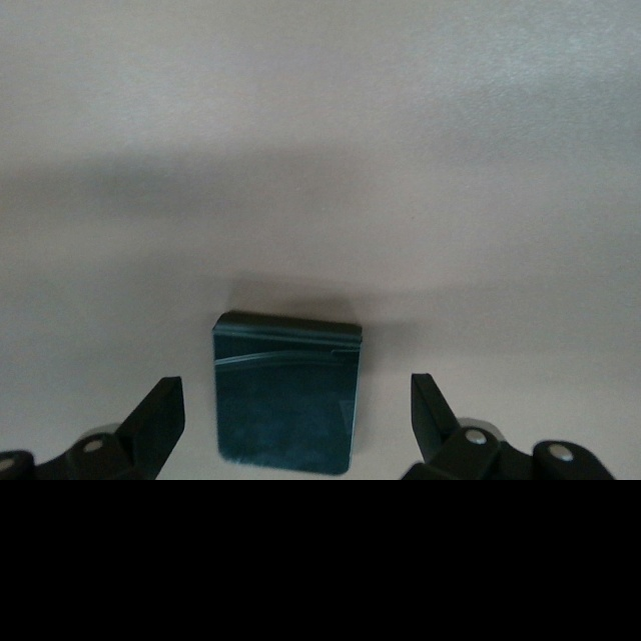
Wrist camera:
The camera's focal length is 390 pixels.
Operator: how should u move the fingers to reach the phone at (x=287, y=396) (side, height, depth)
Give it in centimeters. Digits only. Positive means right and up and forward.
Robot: [-0.6, -1.9, +2.3]
